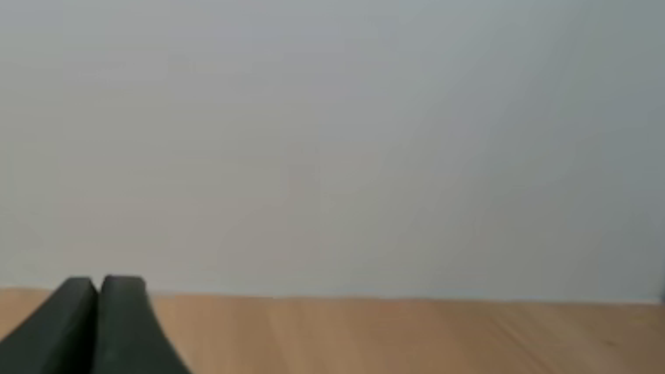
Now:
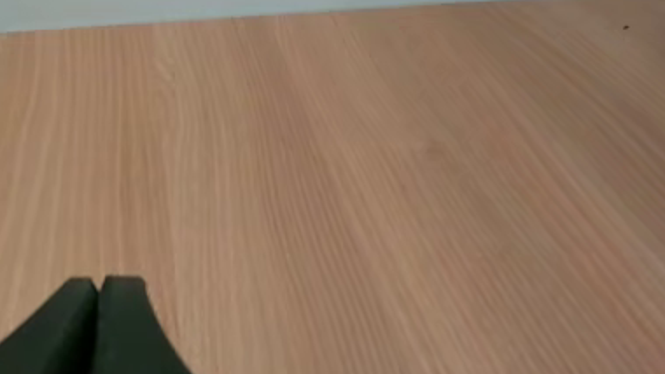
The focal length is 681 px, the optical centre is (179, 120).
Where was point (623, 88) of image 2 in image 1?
out of view
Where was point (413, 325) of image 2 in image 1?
out of view
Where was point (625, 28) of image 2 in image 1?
[606, 345]
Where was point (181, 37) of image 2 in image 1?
[182, 311]
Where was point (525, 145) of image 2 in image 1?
out of view
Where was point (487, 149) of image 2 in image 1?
out of view
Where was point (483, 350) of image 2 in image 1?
out of view
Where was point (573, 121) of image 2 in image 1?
out of view
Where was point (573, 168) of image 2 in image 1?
out of view
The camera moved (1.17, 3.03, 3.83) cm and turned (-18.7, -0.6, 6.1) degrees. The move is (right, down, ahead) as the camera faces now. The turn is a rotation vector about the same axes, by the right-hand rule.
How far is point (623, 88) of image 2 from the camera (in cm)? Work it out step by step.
In image 1: out of view, so can't triangulate
Estimated depth ≈ 40.6 cm
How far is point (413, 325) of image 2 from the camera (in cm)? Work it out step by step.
In image 1: out of view, so can't triangulate
Estimated depth ≈ 26.9 cm
